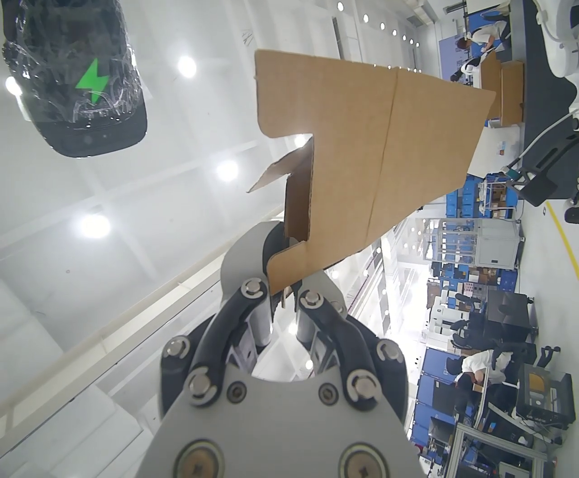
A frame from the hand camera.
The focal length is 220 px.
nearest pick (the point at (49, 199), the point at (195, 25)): The point at (49, 199).
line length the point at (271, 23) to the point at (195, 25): 3.40 m.
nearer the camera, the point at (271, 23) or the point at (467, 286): The point at (467, 286).
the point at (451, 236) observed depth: 5.71 m.
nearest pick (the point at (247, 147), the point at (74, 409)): The point at (74, 409).
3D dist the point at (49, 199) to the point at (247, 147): 6.46 m.
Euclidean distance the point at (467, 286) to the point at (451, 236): 2.31 m.
